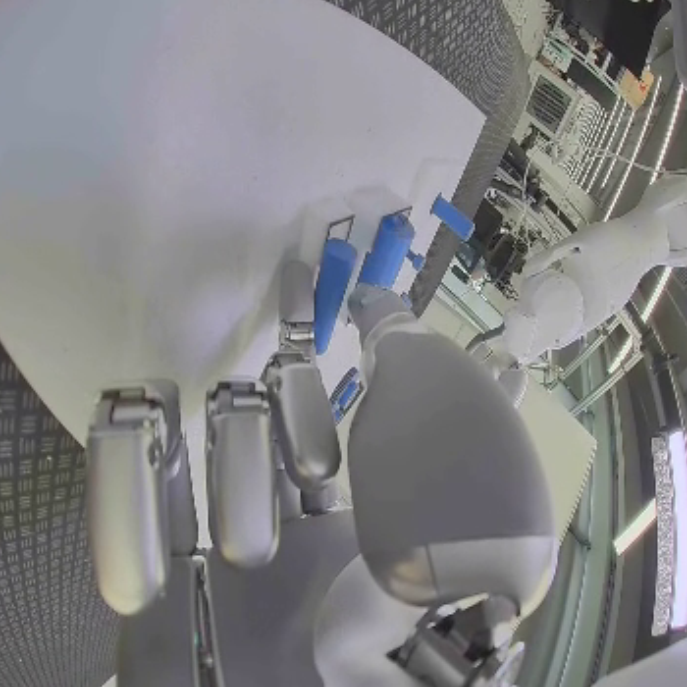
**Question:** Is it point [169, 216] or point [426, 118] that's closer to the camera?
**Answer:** Point [169, 216]

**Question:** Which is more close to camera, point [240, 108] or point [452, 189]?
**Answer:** Point [240, 108]

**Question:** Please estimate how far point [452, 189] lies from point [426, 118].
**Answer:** ~14.3 cm

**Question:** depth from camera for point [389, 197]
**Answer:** ~14.6 cm

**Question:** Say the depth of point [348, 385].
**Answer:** ~34.4 cm

